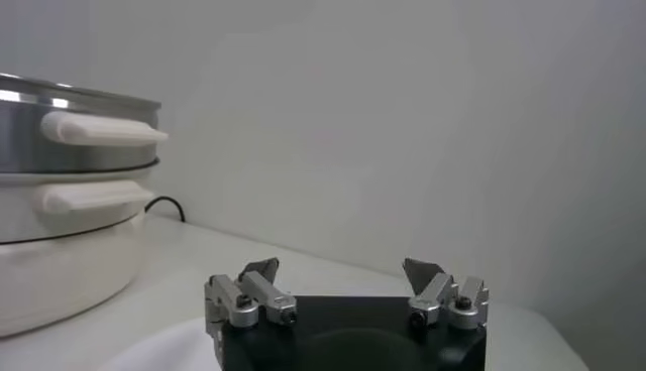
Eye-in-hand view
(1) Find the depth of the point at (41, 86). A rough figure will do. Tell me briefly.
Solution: About 25 centimetres.
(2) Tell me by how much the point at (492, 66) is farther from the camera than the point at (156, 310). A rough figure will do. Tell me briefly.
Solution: Around 13 centimetres, I think.
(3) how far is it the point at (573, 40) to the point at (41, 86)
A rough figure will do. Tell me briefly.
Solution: Approximately 61 centimetres.
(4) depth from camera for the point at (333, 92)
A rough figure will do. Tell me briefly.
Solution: 55 centimetres from the camera.
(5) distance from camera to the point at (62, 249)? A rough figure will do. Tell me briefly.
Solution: Close to 29 centimetres.
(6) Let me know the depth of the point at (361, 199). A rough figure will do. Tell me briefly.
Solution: 56 centimetres, roughly.
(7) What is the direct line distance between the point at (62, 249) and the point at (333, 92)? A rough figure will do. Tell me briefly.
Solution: Best guess: 42 centimetres.
